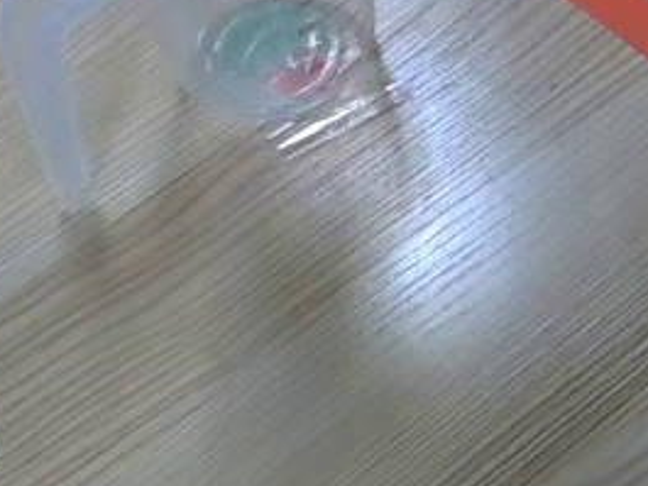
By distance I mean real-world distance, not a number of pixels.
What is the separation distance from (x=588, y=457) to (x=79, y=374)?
16.2cm

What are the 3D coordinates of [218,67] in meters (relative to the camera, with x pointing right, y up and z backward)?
(-0.035, 0.058, -0.328)

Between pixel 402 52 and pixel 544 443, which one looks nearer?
pixel 544 443

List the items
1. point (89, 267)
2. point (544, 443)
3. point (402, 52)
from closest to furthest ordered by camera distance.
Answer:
point (544, 443), point (89, 267), point (402, 52)

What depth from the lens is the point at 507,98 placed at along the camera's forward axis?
342 mm

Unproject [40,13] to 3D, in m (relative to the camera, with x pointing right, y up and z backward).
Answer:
(-0.086, 0.069, -0.298)

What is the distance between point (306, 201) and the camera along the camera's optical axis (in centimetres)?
33.4

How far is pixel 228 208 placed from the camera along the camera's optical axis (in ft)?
1.108

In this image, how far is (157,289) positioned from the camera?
0.325 meters

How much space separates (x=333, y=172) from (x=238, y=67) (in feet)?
0.156

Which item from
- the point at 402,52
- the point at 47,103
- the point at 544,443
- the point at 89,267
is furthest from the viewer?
the point at 402,52

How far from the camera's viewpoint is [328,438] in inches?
11.29

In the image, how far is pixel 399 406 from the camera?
0.947ft

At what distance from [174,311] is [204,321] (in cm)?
1.1

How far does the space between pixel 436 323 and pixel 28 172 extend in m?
0.166

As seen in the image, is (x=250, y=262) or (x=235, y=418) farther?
(x=250, y=262)

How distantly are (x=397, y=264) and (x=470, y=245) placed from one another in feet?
0.079

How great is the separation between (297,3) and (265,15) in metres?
0.010

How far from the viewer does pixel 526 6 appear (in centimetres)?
36.2

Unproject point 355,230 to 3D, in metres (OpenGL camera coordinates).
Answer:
(0.010, 0.003, -0.324)

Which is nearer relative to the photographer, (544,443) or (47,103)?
(544,443)

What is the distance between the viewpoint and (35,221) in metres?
0.349

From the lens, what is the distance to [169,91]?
370 millimetres
